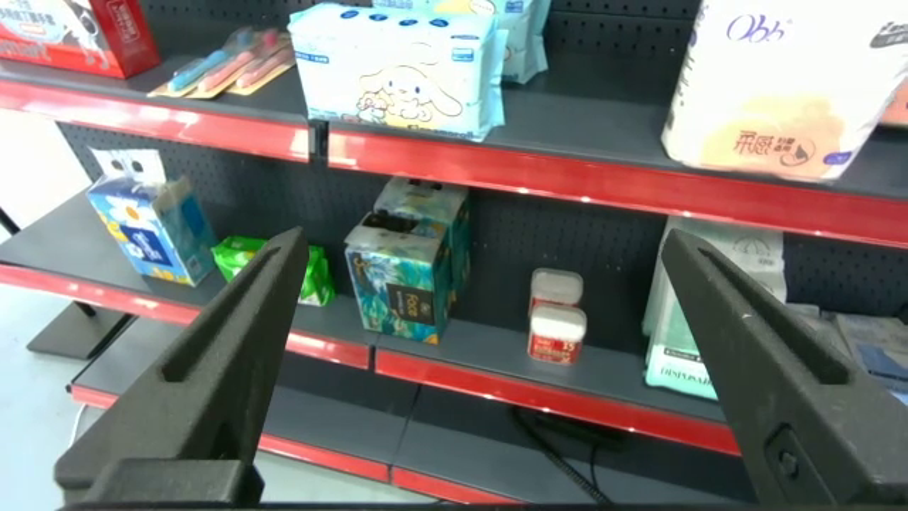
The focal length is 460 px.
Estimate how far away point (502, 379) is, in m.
0.72
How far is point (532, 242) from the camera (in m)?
0.87
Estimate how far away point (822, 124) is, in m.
0.39
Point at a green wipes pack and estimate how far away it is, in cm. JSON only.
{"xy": [234, 253], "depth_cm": 77.3}
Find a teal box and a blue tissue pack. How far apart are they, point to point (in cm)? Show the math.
Teal box: pixel (399, 263), depth ≈ 65.8 cm
Blue tissue pack: pixel (399, 66), depth ≈ 43.6 cm
Gap in the image plane ≈ 18.7 cm
Depth gap = 65.8 − 43.6 = 22.2 cm
Total distance = √(gap in the image plane² + depth gap²) = √(18.7² + 22.2²) = 29.0 cm
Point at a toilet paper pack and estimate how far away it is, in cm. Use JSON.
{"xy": [792, 71], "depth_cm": 36.9}
